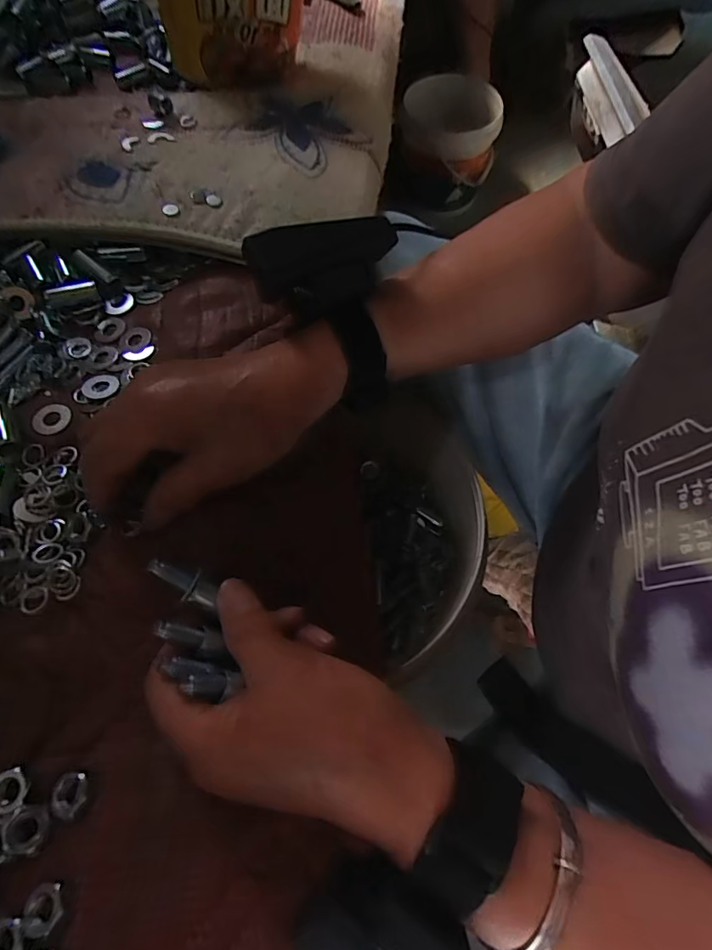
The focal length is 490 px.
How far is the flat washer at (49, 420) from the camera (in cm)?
29.0
